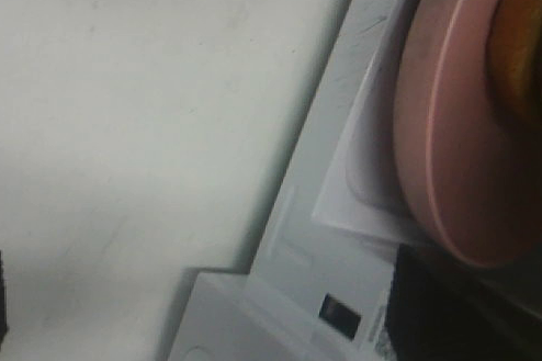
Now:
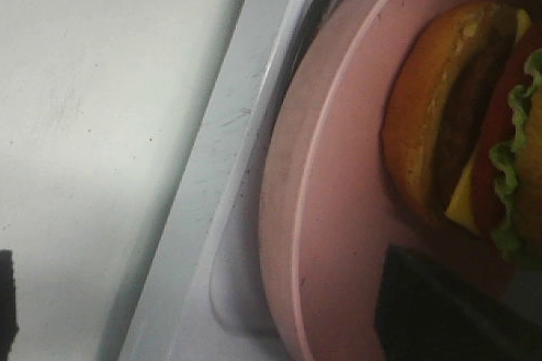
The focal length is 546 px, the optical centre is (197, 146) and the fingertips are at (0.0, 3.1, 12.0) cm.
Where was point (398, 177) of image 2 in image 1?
[503, 73]
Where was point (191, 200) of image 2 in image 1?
[331, 93]
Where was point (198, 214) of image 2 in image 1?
[338, 102]
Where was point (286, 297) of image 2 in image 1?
[418, 155]
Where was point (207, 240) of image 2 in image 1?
[348, 121]
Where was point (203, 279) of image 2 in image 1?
[342, 153]
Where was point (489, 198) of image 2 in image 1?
out of view
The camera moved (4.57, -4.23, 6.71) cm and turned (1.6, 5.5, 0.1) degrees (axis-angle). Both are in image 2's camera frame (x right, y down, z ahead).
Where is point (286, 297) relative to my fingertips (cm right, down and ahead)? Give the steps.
Same point in image 1: (418, 155)
Lens distortion: small
Without the rotation = (418, 155) rotated by (-1.6, -5.5, -0.1) degrees = (359, 169)
Parallax in y = 169 - 297 = -128 px
Pixels from centre = 169 - 146 = 23 px
Depth = (focal length × move down - pixels from centre × move ahead) / parallax = (546 × (-4.23) - 23 × 6.71) / (-128) = (-2309.58 - 154.33) / (-128) = -2463.91 / (-128) = 19.2 cm
Right of the camera = (x - centre x) × depth / focal length = (286 - 197) × 19.2 / 546 = 3.1 cm
Down from the camera = (y - centre y) × depth / focal length = (297 - 146) × 19.2 / 546 = 5.3 cm
Offset = (right, down, depth) - fingertips = (3.1, 5.3, 19.2) - (0.0, 3.1, 12.0) = (3.1, 2.2, 7.2) cm
Between the fingers? no
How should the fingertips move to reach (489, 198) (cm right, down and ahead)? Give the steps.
Same point in image 1: out of view, so can't triangulate
Depth by eye ≈ 21.5 cm
Right of the camera = (x - centre x) × depth / focal length = (489 - 197) × 21.5 / 546 = 11.5 cm
Down from the camera = (y - centre y) × depth / focal length = (198 - 146) × 21.5 / 546 = 2.0 cm
Offset = (right, down, depth) - fingertips = (11.5, 2.0, 21.5) - (0.0, 3.1, 12.0) = (11.5, -1.1, 9.5) cm
Between the fingers? no
